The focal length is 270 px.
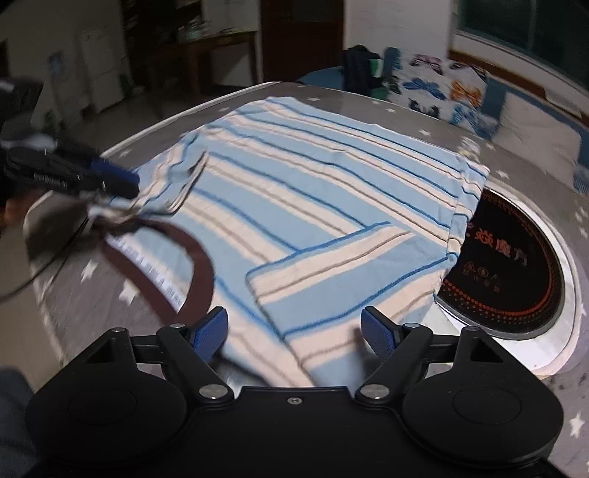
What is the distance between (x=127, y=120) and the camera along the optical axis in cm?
242.5

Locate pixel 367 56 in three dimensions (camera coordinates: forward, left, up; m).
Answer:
(1.110, -0.361, 0.953)

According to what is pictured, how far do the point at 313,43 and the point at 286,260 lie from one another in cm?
251.8

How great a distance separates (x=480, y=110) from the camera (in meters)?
1.24

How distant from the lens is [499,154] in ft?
1.30

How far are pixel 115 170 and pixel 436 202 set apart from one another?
1.132 ft

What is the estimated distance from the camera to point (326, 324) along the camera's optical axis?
0.583 ft

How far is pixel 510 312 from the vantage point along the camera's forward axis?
18.6 centimetres

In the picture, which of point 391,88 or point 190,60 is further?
point 190,60

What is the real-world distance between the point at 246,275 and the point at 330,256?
0.07m

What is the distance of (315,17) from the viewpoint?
5.807 ft

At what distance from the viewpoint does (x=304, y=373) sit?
0.15 meters

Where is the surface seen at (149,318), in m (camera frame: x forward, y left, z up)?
(0.184, 0.112, -0.056)

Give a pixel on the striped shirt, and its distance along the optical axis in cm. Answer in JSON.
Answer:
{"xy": [313, 191], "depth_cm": 28.4}

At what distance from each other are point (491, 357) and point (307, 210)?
0.21m

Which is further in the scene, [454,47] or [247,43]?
[247,43]

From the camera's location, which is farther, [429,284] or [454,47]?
[454,47]

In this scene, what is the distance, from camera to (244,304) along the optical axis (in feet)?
0.62
